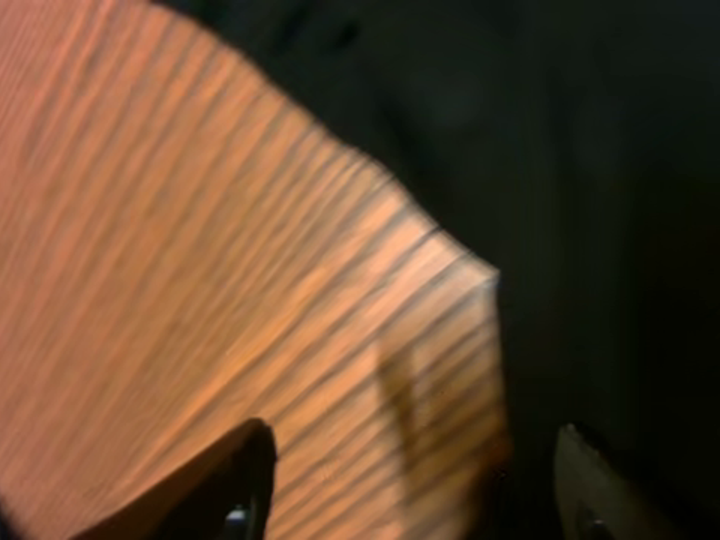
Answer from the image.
How much more must the gripper move forward for its fingers to be level with the black garment at (x=639, y=143)? (in mm) 38 mm
What's the sideways correction so the jaws line up with the black garment at (x=639, y=143)? (in mm) right 50 mm
To line the tool tip up with the black garment at (x=639, y=143), do you move up or down in the image? up
